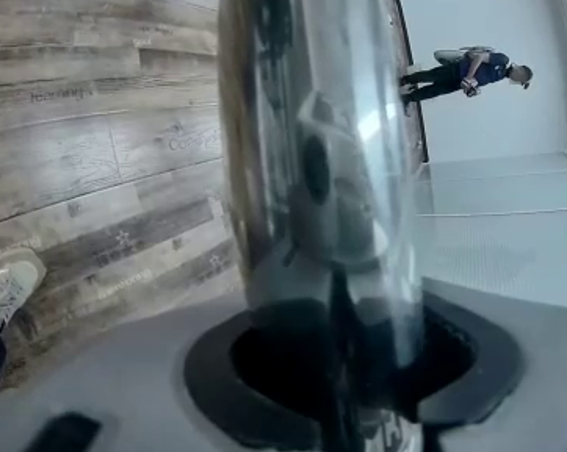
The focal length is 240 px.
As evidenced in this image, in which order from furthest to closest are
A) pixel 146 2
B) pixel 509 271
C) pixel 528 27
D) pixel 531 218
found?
pixel 528 27, pixel 531 218, pixel 509 271, pixel 146 2

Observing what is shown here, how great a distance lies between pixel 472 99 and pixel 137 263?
4378 mm

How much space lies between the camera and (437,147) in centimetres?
333.0

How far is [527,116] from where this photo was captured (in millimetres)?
2137

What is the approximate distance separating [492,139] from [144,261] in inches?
173.74

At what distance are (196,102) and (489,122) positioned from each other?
4131 mm

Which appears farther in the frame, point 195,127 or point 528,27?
point 528,27

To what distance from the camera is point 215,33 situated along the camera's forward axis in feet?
2.408

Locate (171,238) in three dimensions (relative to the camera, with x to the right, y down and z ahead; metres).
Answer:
(-0.351, 0.048, 0.759)

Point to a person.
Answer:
(465, 72)

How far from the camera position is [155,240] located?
72.4cm

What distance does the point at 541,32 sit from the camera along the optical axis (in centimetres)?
135.4

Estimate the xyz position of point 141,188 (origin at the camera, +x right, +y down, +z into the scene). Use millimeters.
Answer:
(-418, -91, 675)

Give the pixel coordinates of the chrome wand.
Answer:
(303, 78)

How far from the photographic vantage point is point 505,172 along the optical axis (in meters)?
2.080

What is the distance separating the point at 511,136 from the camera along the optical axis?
2.438 metres

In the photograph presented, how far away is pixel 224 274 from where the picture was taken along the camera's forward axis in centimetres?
91.2

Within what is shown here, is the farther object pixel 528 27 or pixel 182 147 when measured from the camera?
pixel 528 27

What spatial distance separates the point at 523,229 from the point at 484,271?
59.0cm
